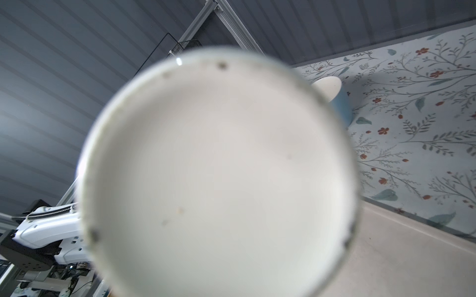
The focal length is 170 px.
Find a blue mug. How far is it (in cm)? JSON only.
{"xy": [329, 88], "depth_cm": 35.6}
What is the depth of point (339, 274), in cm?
26.5
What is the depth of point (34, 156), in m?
0.534
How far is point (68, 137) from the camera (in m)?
0.560
